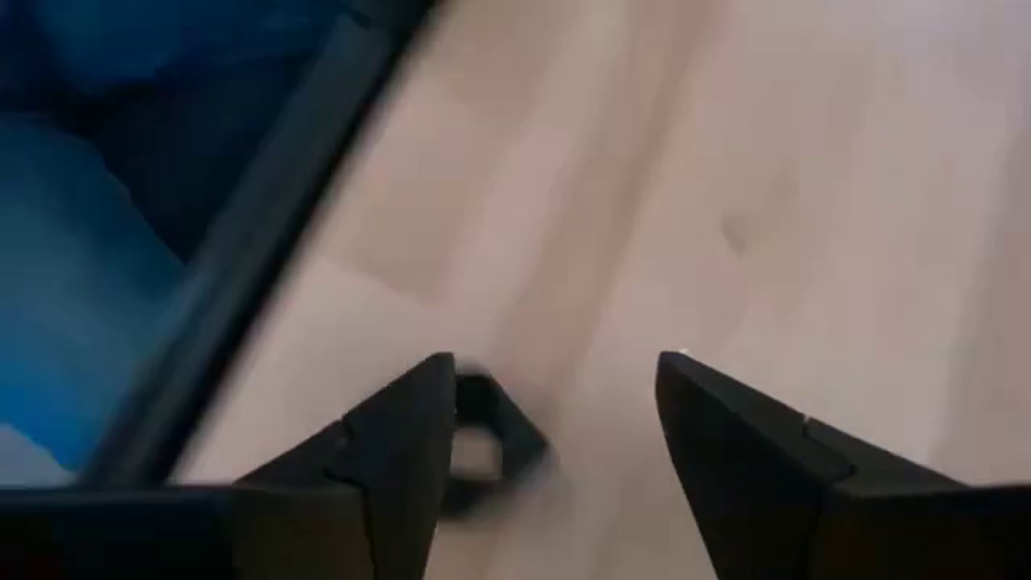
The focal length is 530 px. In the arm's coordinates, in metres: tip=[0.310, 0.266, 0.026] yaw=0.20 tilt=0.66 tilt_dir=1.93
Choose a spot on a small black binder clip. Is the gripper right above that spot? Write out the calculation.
Small black binder clip: at (480, 439)
Where the gripper would land: (570, 395)
Gap right in the image ≈ -0.024 m
Gap up in the image ≈ -0.012 m
Image right, in the arm's axes = (cos(yaw), sin(yaw)) = (cos(0.20), sin(0.20)) = (0.980, 0.199)
Image up, in the arm's axes = (-sin(yaw), cos(yaw)) = (-0.199, 0.980)
Move = gap right · image right + gap up · image up = -0.024 · (0.980, 0.199) + (-0.012) · (-0.199, 0.980) = (-0.021, -0.017) m
Target = tip + move = (0.310, 0.266) + (-0.021, -0.017) = (0.289, 0.249) m
Distance to move = √((-0.021)² + (-0.017)²) = 0.027 m
Lined up (within 0.02 m)? 0.027 ≥ 0.02, so no
